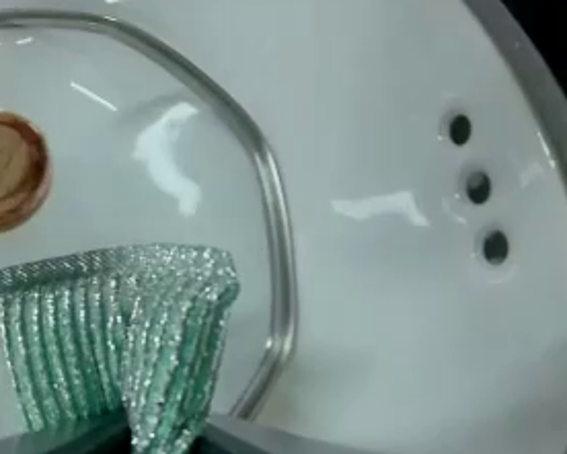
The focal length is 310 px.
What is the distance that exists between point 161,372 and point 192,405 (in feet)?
0.049

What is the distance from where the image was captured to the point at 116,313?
0.083 meters

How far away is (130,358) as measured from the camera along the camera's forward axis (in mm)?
81

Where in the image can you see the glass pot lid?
(107, 132)

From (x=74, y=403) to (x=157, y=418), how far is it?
0.029 metres

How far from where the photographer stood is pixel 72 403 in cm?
7.3

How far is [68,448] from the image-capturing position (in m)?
0.055

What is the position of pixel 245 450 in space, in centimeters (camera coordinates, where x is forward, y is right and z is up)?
(7.4, -0.6, -6.1)

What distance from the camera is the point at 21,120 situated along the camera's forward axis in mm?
62

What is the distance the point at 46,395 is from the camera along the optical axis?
69 mm

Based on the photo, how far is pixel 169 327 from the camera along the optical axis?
0.087 metres

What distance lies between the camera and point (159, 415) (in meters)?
0.078

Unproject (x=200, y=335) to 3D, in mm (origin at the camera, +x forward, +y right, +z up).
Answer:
(91, -24, -34)

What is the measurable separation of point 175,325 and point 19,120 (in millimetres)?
77

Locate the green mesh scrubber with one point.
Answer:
(116,329)
